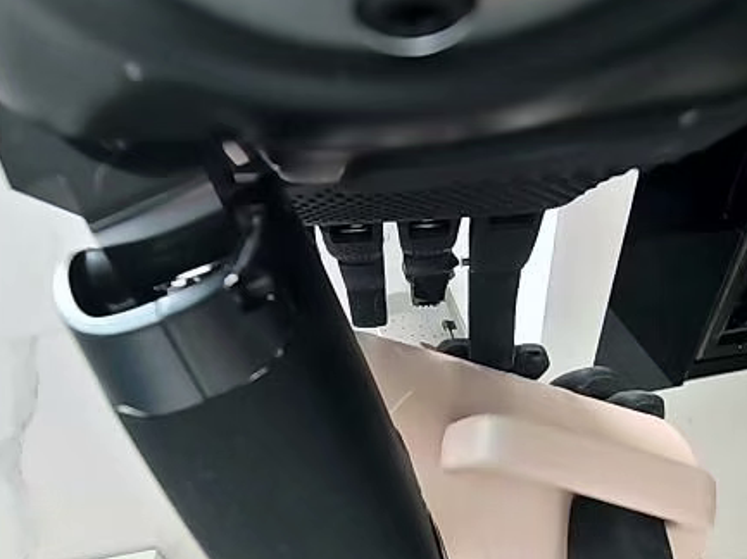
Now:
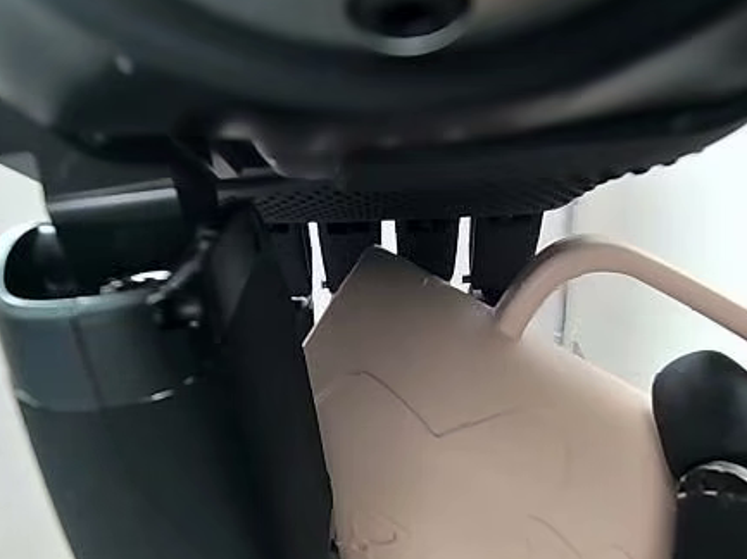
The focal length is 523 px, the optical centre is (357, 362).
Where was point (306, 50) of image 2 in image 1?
on the gripper
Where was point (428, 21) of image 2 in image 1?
on the gripper
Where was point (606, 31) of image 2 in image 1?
on the gripper
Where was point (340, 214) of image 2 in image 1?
on the gripper
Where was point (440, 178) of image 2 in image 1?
on the gripper
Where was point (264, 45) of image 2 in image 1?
on the gripper
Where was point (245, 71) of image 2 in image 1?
on the gripper
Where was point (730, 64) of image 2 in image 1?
on the gripper
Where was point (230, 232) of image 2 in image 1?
on the gripper
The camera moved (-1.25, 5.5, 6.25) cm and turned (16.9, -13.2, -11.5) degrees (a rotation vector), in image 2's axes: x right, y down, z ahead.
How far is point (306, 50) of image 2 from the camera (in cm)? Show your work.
In image 1: it moves with the camera, so can't triangulate
Depth by eye ≈ 4.7 cm
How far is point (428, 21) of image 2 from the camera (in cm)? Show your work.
In image 1: it moves with the camera, so can't triangulate
Depth by eye ≈ 4.7 cm
